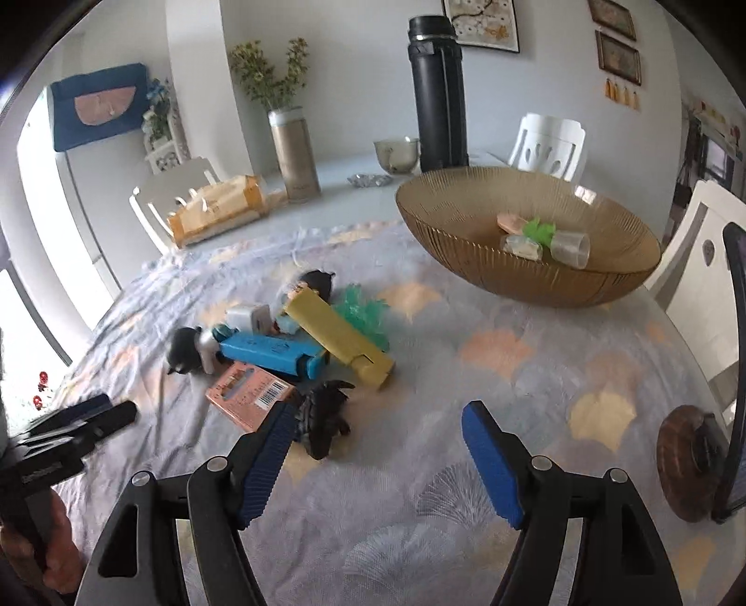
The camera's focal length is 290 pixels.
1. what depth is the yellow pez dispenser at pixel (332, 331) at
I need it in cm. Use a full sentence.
The camera's distance to the yellow pez dispenser at pixel (332, 331) comes out to 17.8 centimetres.
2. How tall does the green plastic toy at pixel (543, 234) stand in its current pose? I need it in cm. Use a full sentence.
The green plastic toy at pixel (543, 234) rises 3.0 centimetres from the table.
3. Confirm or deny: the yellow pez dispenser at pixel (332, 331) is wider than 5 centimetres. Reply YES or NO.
NO
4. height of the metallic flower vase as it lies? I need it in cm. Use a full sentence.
In this pose, the height of the metallic flower vase is 17.6 centimetres.
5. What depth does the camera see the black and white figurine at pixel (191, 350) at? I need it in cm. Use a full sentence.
Along the camera's viewing axis, the black and white figurine at pixel (191, 350) is 19.3 centimetres out.
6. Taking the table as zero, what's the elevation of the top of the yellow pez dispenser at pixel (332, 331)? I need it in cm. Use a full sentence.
Measured up from the table, the highest point of the yellow pez dispenser at pixel (332, 331) is at 4.6 centimetres.
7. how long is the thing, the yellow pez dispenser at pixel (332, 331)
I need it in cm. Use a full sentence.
Measured along its longest side, the yellow pez dispenser at pixel (332, 331) is about 7.7 centimetres.
